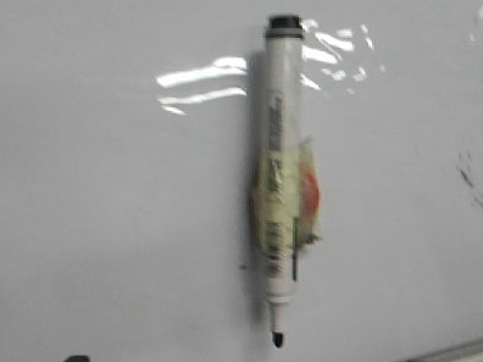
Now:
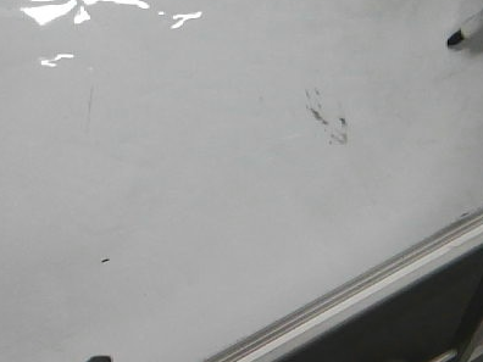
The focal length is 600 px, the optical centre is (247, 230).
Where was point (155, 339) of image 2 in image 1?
[268, 354]
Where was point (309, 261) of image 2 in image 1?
[427, 315]
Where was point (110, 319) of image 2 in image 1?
[234, 324]
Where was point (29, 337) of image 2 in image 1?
[162, 321]
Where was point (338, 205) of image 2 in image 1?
[467, 267]
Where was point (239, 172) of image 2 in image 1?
[381, 214]
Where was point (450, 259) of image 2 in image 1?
out of view
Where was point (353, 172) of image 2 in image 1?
out of view
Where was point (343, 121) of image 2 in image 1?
out of view
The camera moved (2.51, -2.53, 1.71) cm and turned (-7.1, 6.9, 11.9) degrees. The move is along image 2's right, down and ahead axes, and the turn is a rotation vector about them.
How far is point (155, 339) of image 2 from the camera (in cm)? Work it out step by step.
In image 1: (268, 354)
Lens distortion: small
Without the rotation = (268, 354) rotated by (7.1, -6.9, -11.9) degrees = (213, 279)
Shift in y = 279 - 339 = -60 px
Pixels from centre = 279 - 230 = 49 px
Depth = (focal length * move down - pixels from centre * move ahead) / shift = (600 * (-2.53) - 49 * 1.71) / (-60) = (-1518 - 83.79) / (-60) = -1601.79 / (-60) = 26.7 cm
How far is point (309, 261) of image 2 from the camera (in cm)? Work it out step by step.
In image 1: (427, 315)
Lens distortion: small
Without the rotation = (427, 315) rotated by (7.1, -6.9, -11.9) degrees = (356, 209)
Shift in y = 209 - 261 = -52 px
Pixels from centre = 209 - 230 = -21 px
Depth = (focal length * move down - pixels from centre * move ahead) / shift = (600 * (-2.53) - (-21) * 1.71) / (-52) = (-1518 - (-35.91)) / (-52) = -1482.09 / (-52) = 28.5 cm
